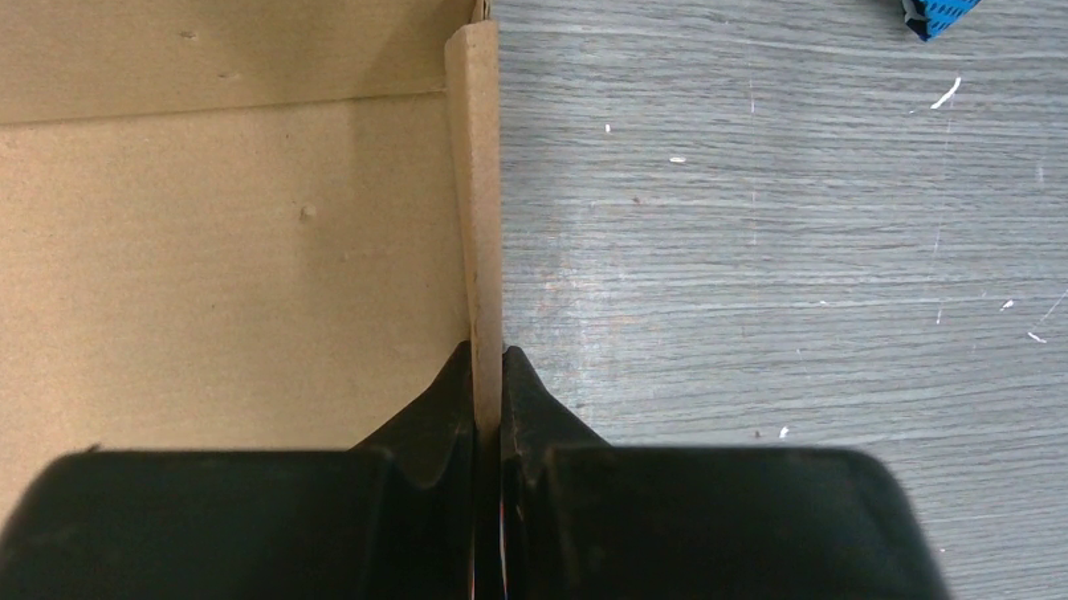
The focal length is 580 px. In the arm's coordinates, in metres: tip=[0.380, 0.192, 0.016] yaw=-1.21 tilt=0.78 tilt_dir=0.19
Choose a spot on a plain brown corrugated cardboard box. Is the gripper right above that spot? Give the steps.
Plain brown corrugated cardboard box: at (219, 129)
Where the gripper would land: (484, 354)
Offset right in the picture ~ -0.064 m
Offset up in the picture ~ 0.057 m
Picture right, in the arm's axes = (cos(yaw), sin(yaw)) = (cos(-1.21), sin(-1.21)) = (0.353, -0.936)
Picture up, in the arm's axes = (-sin(yaw), cos(yaw)) = (0.936, 0.353)
Move = offset right * picture right + offset up * picture up = -0.064 * (0.353, -0.936) + 0.057 * (0.936, 0.353) = (0.031, 0.080) m
New position = tip + move = (0.380, 0.192) + (0.031, 0.080) = (0.411, 0.272) m
Distance to move = sqrt(0.031**2 + 0.080**2) = 0.086 m
Lined up (within 0.02 m)? 0.086 >= 0.02, so no
